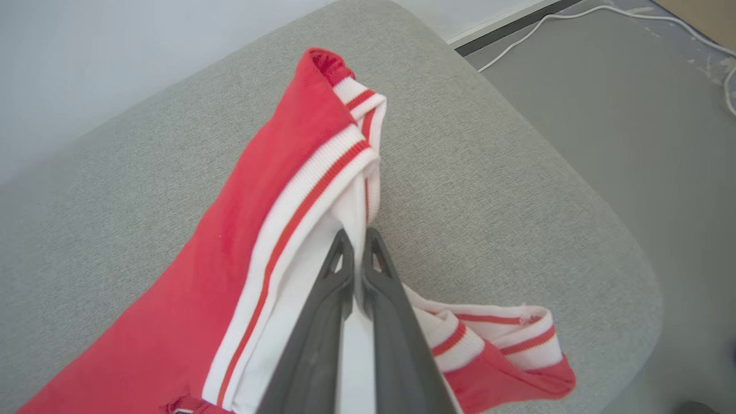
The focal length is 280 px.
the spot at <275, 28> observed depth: 446 mm
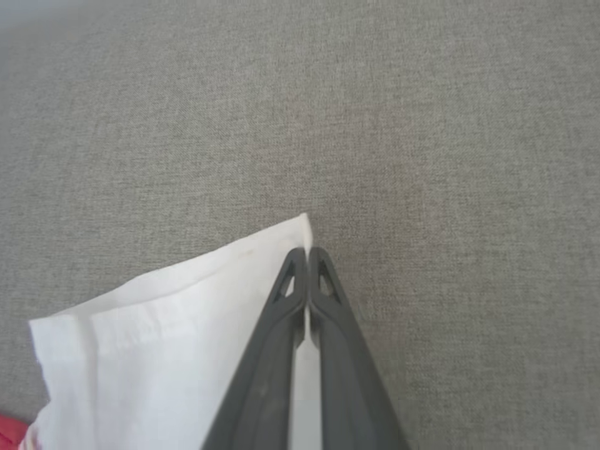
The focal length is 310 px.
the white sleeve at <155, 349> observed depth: 122 mm
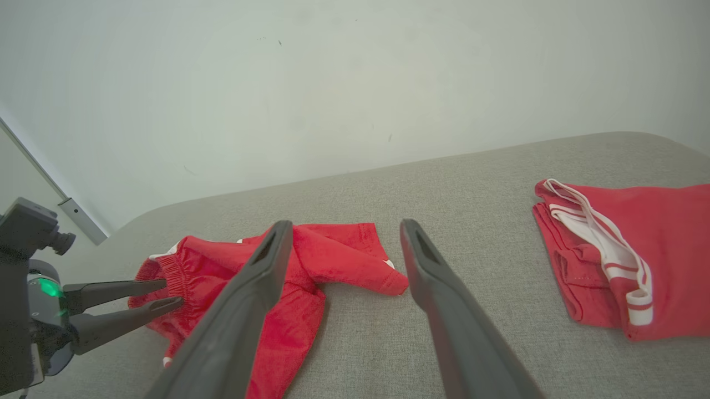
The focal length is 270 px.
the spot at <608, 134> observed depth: 411 mm
